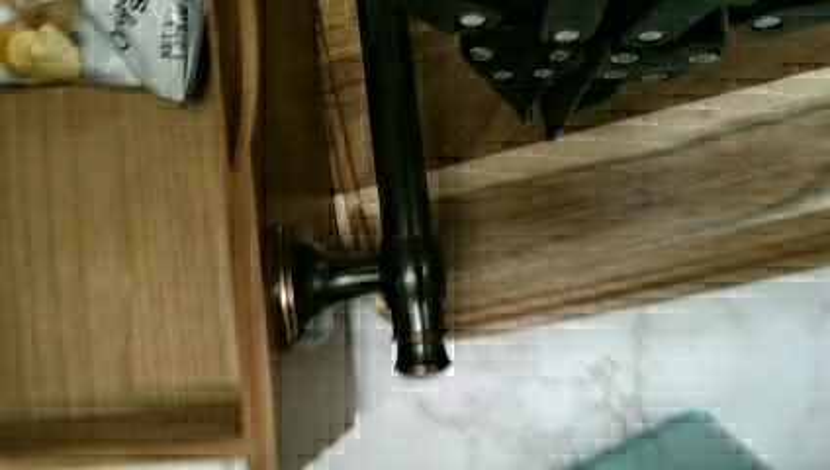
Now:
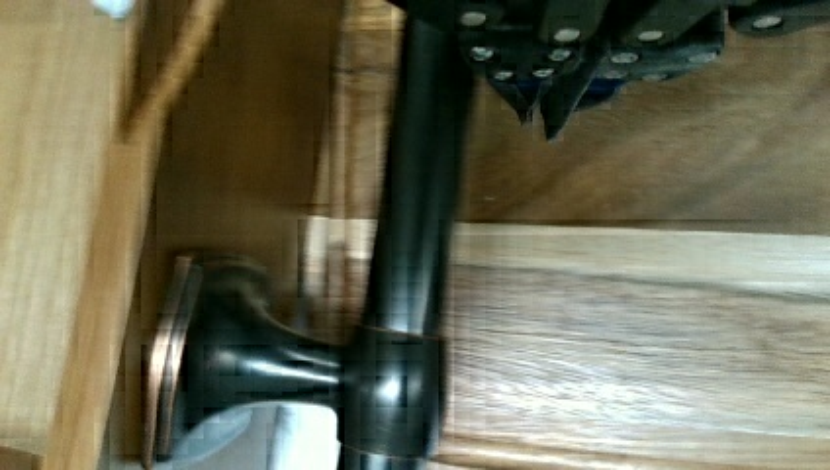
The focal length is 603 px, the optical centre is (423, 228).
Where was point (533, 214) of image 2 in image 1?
[477, 153]
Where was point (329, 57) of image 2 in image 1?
[316, 86]
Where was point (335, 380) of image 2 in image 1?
[378, 276]
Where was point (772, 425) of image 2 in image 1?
[659, 243]
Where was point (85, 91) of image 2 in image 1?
[160, 153]
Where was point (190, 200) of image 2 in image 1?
[270, 198]
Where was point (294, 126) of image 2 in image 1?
[308, 139]
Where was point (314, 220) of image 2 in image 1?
[336, 198]
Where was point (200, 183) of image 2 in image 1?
[271, 187]
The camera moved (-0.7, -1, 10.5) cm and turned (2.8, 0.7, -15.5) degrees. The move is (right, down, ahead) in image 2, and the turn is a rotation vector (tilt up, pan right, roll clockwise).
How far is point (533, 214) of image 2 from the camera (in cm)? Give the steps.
Same point in image 1: (477, 153)
Lens distortion: small
Without the rotation = (477, 153) rotated by (-2.8, -0.7, 15.5) degrees = (483, 199)
Disparity in x = 483 - 533 = -50 px
Pixels from centre = 483 - 423 = 60 px
Depth = (focal length × move right - pixels from centre × move ahead) / disparity = (603 × (-0.7) - 60 × 10.5) / (-50) = (-422.1 - 630) / (-50) = -1052.1 / (-50) = 21.0 cm
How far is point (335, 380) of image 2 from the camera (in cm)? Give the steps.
Same point in image 1: (378, 276)
Lens distortion: small
Without the rotation = (378, 276) rotated by (-2.8, -0.7, 15.5) degrees = (355, 291)
Disparity in y = 291 - 380 = -89 px
Pixels from centre = 291 - 228 = 63 px
Depth = (focal length × move down - pixels from centre × move ahead) / disparity = (603 × (-1) - 63 × 10.5) / (-89) = (-603 - 661.5) / (-89) = -1264.5 / (-89) = 14.2 cm
